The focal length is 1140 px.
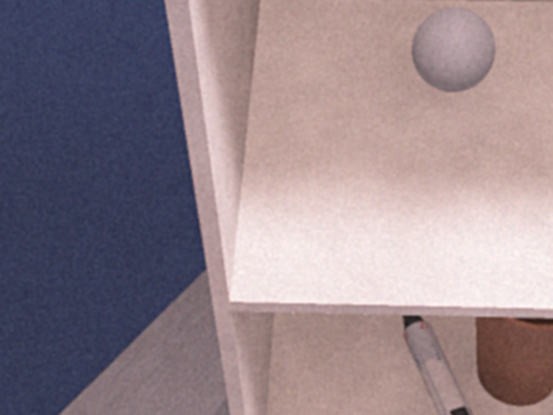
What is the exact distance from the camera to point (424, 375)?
27.21 inches

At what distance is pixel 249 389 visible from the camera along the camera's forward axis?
0.58 meters

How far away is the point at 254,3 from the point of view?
57.0 centimetres

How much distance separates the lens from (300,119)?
0.55 meters

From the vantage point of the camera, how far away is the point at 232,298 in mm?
484

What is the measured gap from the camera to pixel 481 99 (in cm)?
55.2

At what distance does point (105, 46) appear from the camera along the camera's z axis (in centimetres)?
212.4

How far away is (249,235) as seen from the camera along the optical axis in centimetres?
50.5

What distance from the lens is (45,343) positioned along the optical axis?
1.72 meters
